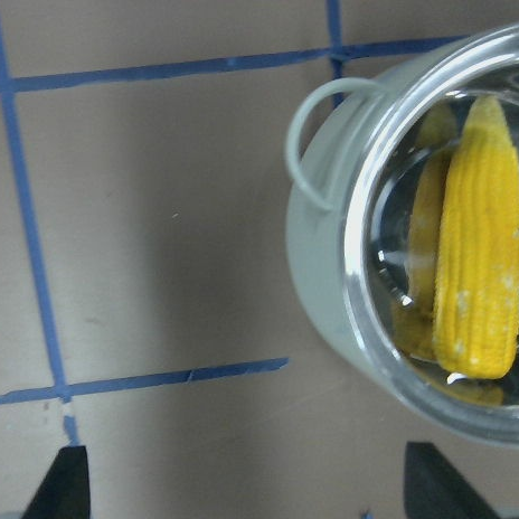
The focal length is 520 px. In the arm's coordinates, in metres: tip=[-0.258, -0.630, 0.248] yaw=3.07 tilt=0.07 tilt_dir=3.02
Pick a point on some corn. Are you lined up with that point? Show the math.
Corn: pixel (479, 279)
Where the gripper would land: (198, 306)
Gap right in the picture: about 0.171 m
Gap up in the picture: about 0.029 m
Picture right, in the arm's axes = (cos(yaw), sin(yaw)) = (cos(3.07), sin(3.07)) = (-0.997, 0.072)
Picture up, in the arm's axes = (-sin(yaw), cos(yaw)) = (-0.072, -0.997)
Move = gap right * picture right + gap up * picture up = 0.171 * (-0.997, 0.072) + 0.029 * (-0.072, -0.997) = (-0.173, -0.017) m
New position = tip + move = (-0.258, -0.630) + (-0.173, -0.017) = (-0.431, -0.647) m
Distance to move = sqrt((-0.173)^2 + (-0.017)^2) = 0.174 m
Lined up (within 0.02 m)? 0.174 >= 0.02, so no
